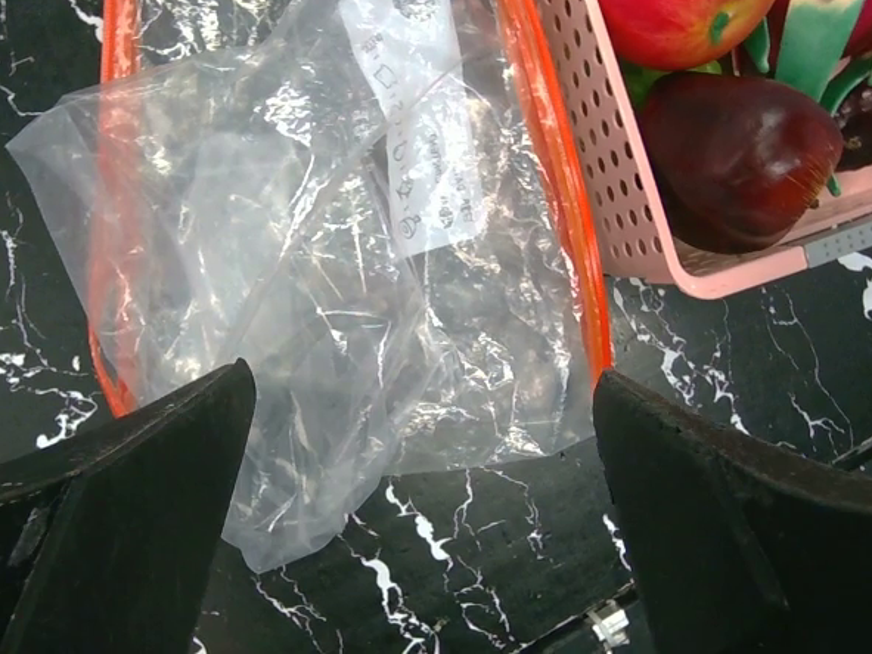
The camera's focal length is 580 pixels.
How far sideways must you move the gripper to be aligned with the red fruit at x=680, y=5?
10.0 cm right
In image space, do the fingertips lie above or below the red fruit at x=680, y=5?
Below
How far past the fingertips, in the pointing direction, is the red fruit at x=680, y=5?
Roughly 15.1 cm
